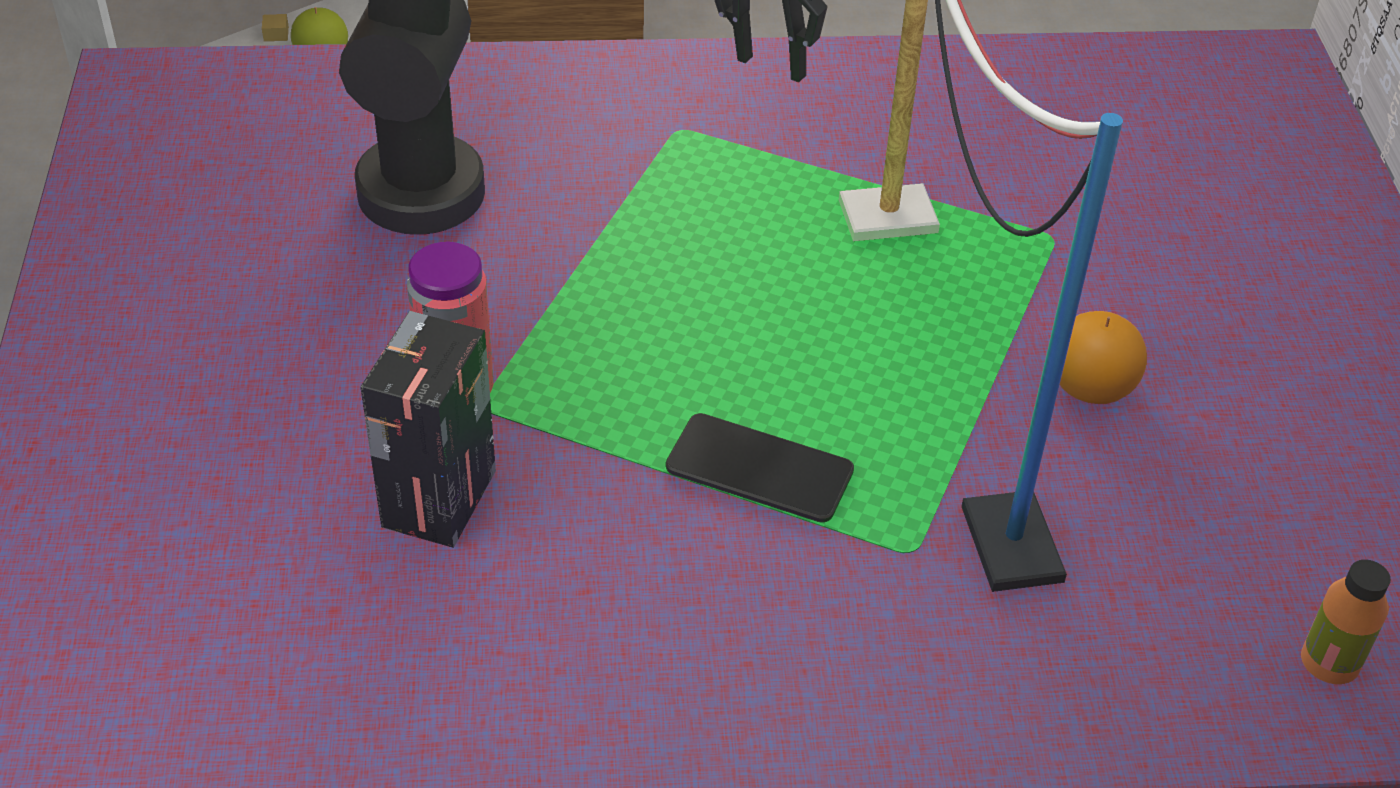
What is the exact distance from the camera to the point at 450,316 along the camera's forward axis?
152.9cm

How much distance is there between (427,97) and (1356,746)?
0.951m

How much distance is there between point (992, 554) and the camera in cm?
150.2

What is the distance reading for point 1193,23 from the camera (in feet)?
10.818

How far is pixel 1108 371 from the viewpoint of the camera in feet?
5.229

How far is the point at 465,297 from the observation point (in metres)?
1.527

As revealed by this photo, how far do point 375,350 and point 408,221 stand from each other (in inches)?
6.18

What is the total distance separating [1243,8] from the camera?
10.941 ft

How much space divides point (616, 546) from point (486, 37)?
1.563m

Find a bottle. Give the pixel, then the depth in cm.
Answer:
[1347,623], 139.2 cm

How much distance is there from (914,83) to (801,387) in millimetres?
300

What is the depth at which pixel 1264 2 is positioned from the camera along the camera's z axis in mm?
3350

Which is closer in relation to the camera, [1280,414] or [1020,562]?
[1020,562]

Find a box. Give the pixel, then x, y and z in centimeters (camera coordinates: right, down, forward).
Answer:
[430, 427], at (-20.6, 2.6, 141.1)

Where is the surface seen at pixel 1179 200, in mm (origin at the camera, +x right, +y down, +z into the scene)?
(479, -193, 1847)

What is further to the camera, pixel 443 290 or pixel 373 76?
pixel 373 76

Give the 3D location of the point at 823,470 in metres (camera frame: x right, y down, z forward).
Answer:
(0.105, 0.065, 1.570)

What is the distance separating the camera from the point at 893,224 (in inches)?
70.23

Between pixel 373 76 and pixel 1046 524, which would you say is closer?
pixel 1046 524
